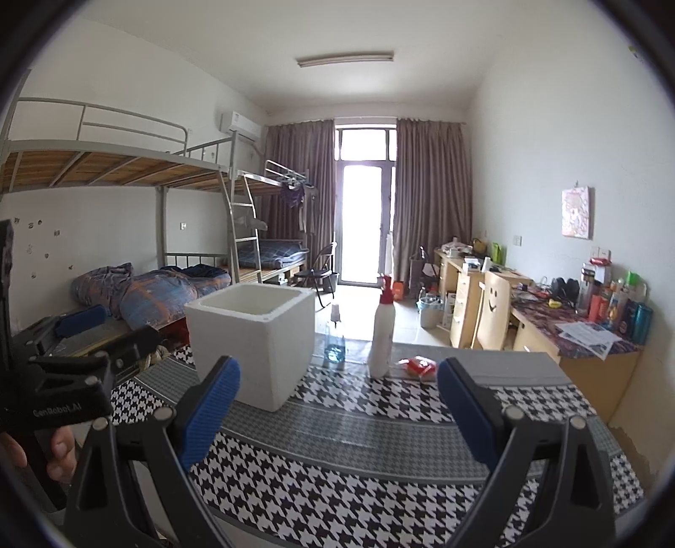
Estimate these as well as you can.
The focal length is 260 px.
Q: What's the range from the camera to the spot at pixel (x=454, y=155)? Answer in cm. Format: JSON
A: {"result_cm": 321.9}
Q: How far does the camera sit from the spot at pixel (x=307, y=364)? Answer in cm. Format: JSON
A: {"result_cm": 48.4}
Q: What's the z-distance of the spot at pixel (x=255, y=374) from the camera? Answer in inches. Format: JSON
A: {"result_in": 13.6}
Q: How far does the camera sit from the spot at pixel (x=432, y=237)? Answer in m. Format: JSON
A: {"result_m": 3.573}
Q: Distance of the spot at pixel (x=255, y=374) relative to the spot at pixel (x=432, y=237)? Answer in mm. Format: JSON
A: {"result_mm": 3664}
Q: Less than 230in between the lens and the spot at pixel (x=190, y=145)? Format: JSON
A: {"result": true}
